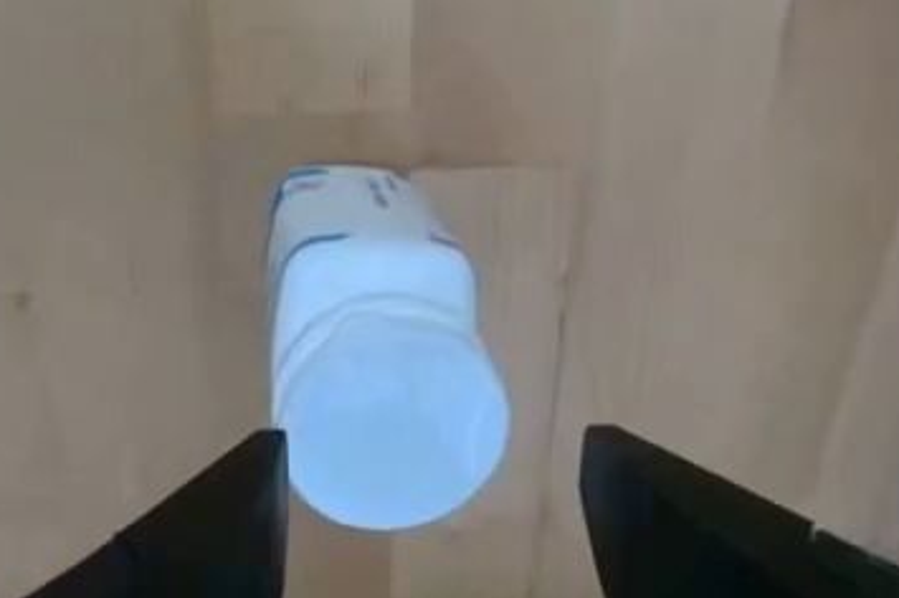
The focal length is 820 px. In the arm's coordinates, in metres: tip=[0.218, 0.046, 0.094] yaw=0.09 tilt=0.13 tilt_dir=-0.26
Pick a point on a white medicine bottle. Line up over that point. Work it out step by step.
White medicine bottle: pixel (383, 358)
Going straight down, the gripper lands at: (420, 388)
Offset right in the image ≈ -0.006 m
Offset up in the image ≈ 0.006 m
Image right, in the arm's axes = (cos(yaw), sin(yaw)) = (cos(0.09), sin(0.09)) = (0.996, 0.090)
Image up, in the arm's axes = (-sin(yaw), cos(yaw)) = (-0.090, 0.996)
Move = offset right * image right + offset up * image up = -0.006 * (0.996, 0.090) + 0.006 * (-0.090, 0.996) = (-0.007, 0.005) m
Target = tip + move = (0.218, 0.046) + (-0.007, 0.005) = (0.211, 0.051) m
Length of the move = sqrt((-0.007)^2 + 0.005^2) = 0.009 m
Lined up before moving (within 0.02 m)? 0.009 < 0.02, so yes
